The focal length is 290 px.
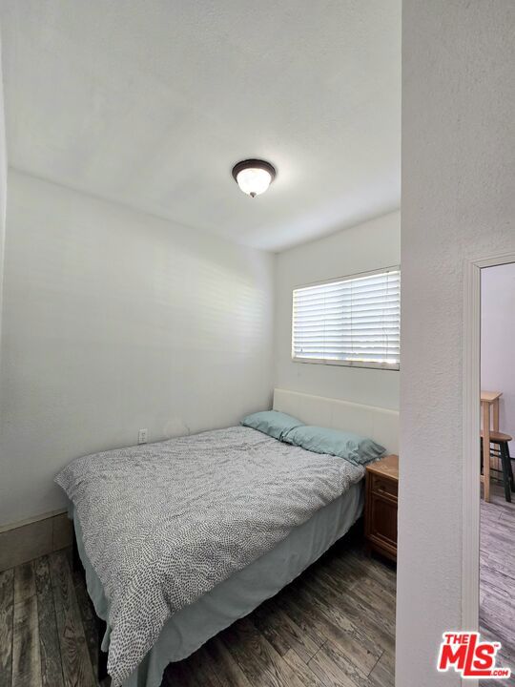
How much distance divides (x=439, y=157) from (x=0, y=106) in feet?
6.18

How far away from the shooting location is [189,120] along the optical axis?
1.52m

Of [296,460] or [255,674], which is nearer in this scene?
[255,674]

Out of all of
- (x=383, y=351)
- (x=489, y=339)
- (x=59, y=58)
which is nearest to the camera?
(x=489, y=339)

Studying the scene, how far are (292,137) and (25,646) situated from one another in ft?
9.65

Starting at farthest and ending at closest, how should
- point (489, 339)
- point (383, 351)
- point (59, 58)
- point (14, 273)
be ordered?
point (383, 351) → point (14, 273) → point (59, 58) → point (489, 339)

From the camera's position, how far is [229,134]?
161 centimetres

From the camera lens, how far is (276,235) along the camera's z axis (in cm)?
299

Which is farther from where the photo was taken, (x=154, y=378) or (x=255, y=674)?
(x=154, y=378)

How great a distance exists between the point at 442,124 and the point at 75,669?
2.56 meters

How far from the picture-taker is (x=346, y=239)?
2.82 metres

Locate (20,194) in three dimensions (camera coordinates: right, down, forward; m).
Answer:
(-1.65, -1.04, 2.02)

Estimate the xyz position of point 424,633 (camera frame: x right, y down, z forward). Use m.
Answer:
(0.48, 0.82, 0.82)

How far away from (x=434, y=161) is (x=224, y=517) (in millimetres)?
1677

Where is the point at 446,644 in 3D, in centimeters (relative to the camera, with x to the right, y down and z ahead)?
(50, 80, 77)

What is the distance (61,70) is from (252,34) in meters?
0.86

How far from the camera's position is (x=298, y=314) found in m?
3.32

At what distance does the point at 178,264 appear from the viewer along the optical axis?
2752 mm

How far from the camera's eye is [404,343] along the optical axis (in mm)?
897

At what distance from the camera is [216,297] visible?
3.01 meters

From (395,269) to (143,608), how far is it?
2641mm

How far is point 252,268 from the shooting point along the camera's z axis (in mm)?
3348
